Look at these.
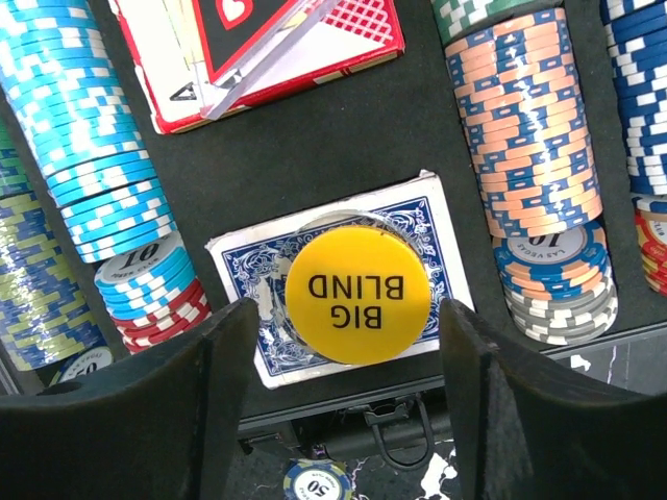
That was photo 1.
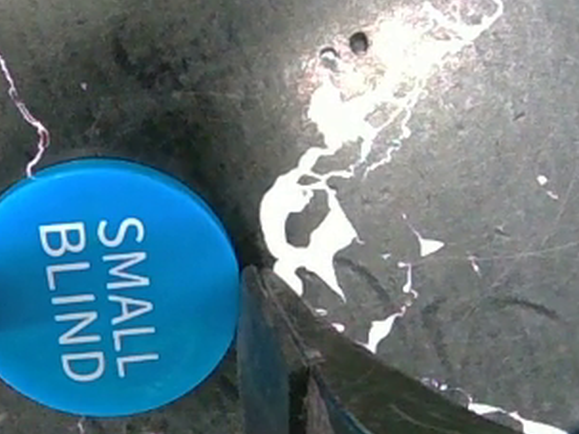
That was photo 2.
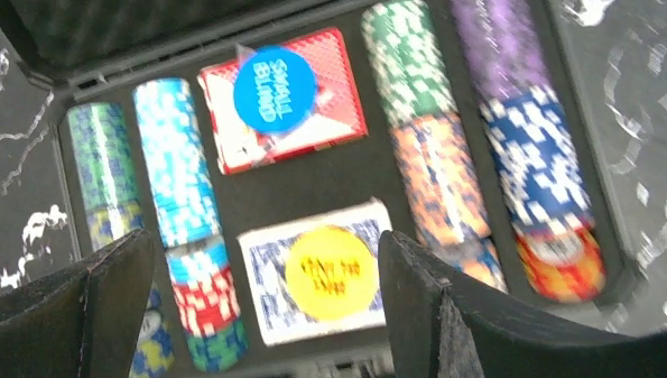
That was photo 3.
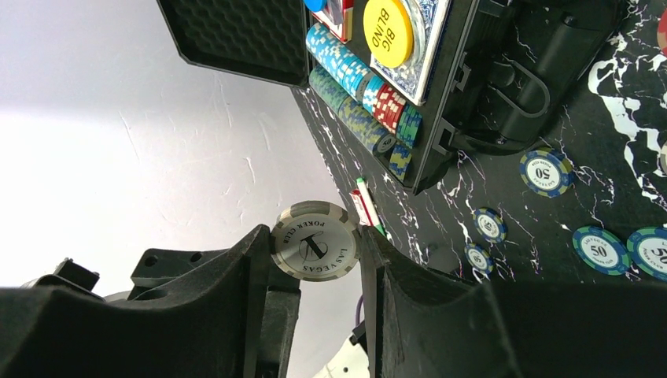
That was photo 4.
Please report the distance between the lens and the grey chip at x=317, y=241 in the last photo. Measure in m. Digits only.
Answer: 0.148
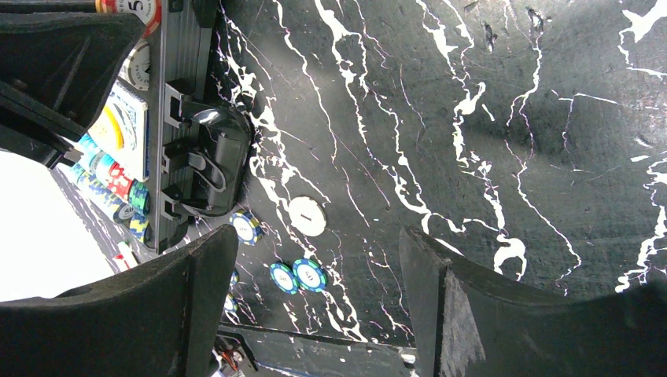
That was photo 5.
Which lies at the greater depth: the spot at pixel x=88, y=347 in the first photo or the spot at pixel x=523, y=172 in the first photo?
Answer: spot at pixel x=88, y=347 in the first photo
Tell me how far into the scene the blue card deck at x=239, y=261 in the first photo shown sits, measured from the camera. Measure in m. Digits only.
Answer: 0.174
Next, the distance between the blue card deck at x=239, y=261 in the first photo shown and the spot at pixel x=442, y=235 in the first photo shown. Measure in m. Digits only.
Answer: 0.076
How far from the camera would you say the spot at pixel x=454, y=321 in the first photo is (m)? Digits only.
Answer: 0.118
